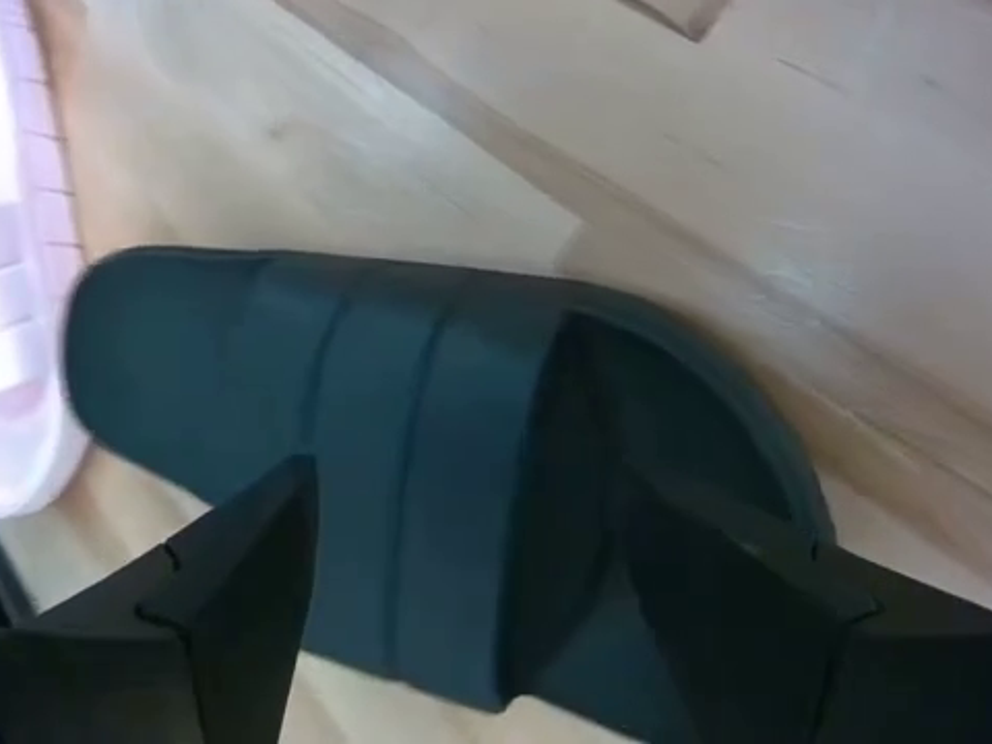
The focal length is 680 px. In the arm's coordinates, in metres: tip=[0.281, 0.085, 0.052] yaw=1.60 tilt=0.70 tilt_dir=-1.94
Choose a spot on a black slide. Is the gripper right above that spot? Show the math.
Black slide: pixel (445, 476)
Going straight down, the gripper lands at: (567, 448)
Offset right in the picture ≈ -0.020 m
Offset up in the picture ≈ -0.006 m
Picture right, in the arm's axes = (cos(yaw), sin(yaw)) = (cos(1.60), sin(1.60)) = (-0.029, 1.000)
Picture up, in the arm's axes = (-sin(yaw), cos(yaw)) = (-1.000, -0.029)
Move = offset right × picture right + offset up × picture up = -0.020 × (-0.029, 1.000) + (-0.006) × (-1.000, -0.029) = (0.007, -0.020) m
Goal = tip + move = (0.281, 0.085) + (0.007, -0.020) = (0.288, 0.065) m
Distance to move = √(0.007² + (-0.020)²) = 0.021 m
Lined up (within 0.02 m)? 0.021 ≥ 0.02, so no
